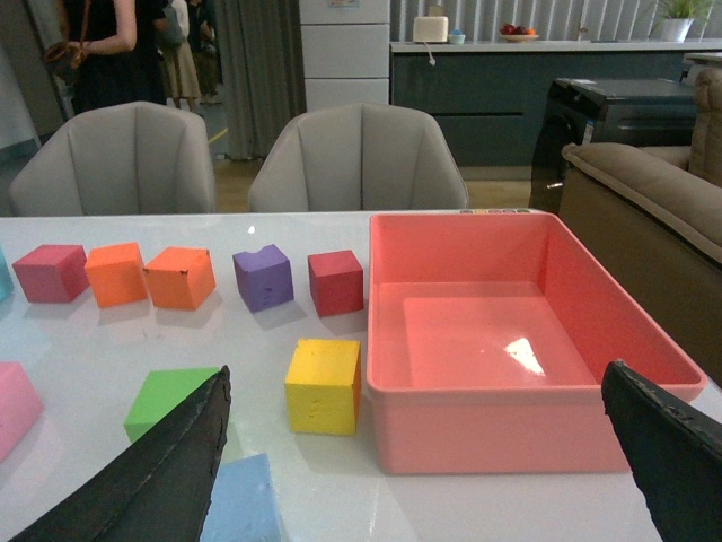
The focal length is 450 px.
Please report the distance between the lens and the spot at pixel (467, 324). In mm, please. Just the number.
557
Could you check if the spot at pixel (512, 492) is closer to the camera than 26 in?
yep
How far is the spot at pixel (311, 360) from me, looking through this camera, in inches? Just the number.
16
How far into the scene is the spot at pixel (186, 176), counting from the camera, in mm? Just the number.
966
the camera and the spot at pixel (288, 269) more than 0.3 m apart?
yep
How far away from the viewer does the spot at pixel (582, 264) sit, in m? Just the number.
0.50
